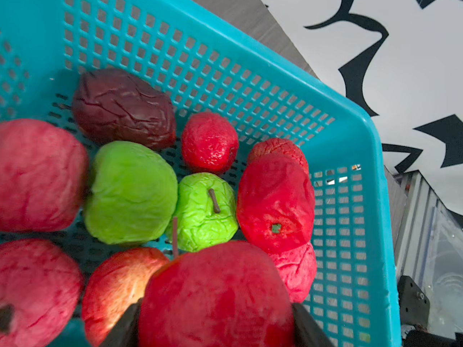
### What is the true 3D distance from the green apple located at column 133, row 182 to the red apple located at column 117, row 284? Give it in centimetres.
Roughly 5.9 cm.

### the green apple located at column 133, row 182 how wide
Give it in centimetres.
I'd put it at 5.7 cm.

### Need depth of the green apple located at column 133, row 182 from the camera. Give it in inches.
Close to 6.1 in.

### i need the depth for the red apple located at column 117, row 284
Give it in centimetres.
It's about 14.6 cm away.

